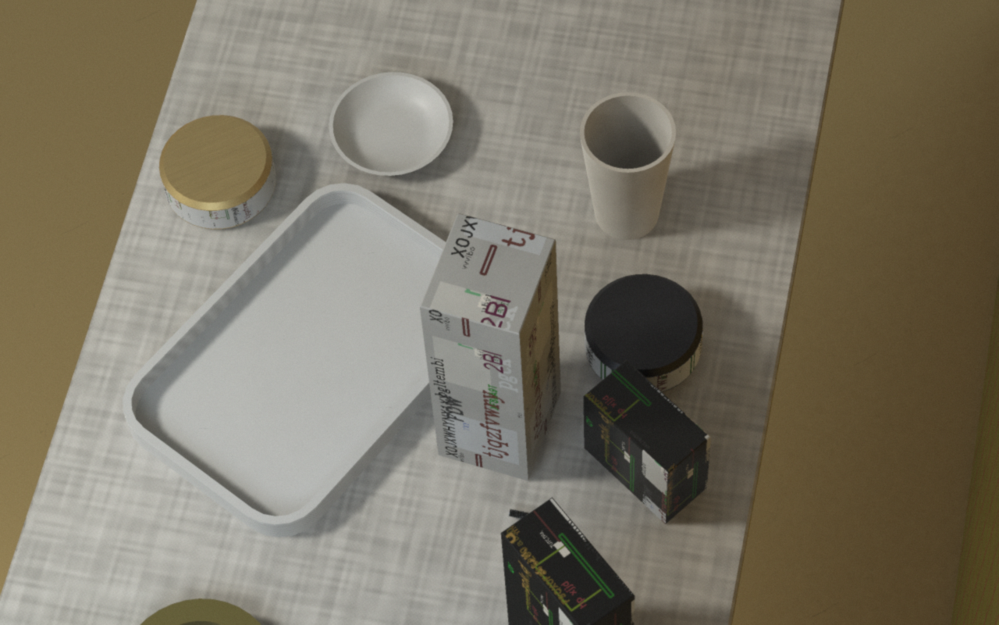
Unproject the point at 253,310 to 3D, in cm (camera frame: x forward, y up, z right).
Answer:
(191.0, 0.1, -18.1)

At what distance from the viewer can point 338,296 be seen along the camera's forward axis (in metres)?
1.91

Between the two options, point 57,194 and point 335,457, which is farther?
point 57,194

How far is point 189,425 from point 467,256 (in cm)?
29.8

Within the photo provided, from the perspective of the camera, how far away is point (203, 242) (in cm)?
194.5

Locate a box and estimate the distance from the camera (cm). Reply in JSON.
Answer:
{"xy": [492, 344], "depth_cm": 167.6}

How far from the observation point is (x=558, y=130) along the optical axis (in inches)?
78.06

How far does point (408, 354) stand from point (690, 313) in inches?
8.15

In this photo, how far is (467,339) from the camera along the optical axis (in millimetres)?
1681

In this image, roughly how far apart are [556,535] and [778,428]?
1.05 metres

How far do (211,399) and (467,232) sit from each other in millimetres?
287

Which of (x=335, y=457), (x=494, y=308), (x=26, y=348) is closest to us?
(x=494, y=308)

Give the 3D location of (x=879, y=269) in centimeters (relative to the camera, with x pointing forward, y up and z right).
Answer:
(274.4, 4.6, 40.2)

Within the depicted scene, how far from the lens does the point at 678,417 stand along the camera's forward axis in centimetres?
176.7

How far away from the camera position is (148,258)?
1939 millimetres

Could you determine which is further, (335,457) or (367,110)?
(367,110)

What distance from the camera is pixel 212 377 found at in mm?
1884

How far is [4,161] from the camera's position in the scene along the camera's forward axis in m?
2.85
